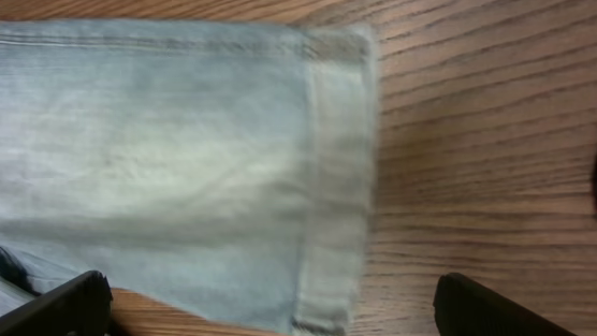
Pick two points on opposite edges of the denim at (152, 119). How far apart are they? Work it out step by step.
Physical size: about 21.0 cm
Edges: (151, 21), (154, 298)
Size in the image = sqrt((154 - 151)^2 + (298 - 21)^2) = 277 px
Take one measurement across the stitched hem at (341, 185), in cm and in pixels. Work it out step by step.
Physical size: about 3.6 cm
Edges: (312, 183), (371, 187)
Size in the image = sqrt((371 - 312)^2 + (187 - 183)^2) = 59 px
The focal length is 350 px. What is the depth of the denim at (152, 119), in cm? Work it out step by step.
Depth = focal length * physical size / size in the image = 350 * 21.0 / 277 = 26.5 cm
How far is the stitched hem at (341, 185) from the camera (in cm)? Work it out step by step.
Depth = focal length * physical size / size in the image = 350 * 3.6 / 59 = 21.4 cm
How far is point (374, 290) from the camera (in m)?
0.22
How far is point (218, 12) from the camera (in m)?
0.22
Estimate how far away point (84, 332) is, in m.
0.08
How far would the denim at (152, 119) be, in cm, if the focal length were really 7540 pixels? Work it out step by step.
Depth = focal length * physical size / size in the image = 7540 * 21.0 / 277 = 571.6 cm
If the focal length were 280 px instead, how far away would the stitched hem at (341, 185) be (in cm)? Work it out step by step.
Depth = focal length * physical size / size in the image = 280 * 3.6 / 59 = 17.1 cm
